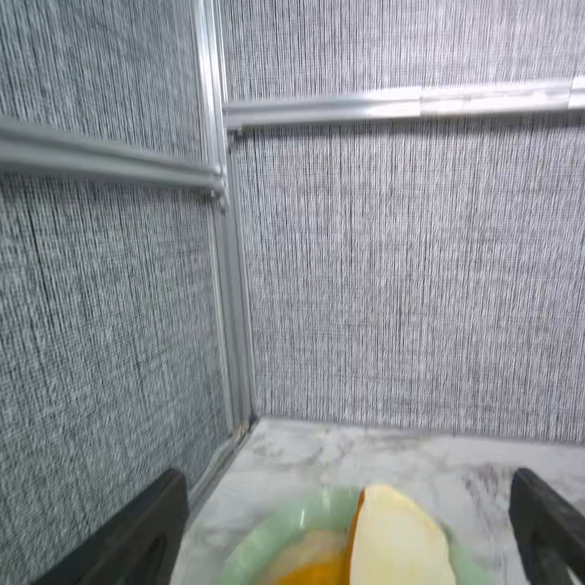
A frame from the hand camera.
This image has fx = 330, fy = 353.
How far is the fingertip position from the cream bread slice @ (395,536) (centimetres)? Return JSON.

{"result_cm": 22}

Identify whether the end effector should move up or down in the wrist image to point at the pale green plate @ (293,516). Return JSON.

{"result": "down"}

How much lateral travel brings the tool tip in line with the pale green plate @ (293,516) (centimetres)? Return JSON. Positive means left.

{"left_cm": 5}

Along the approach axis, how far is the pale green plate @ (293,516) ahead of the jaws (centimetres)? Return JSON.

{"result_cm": 14}

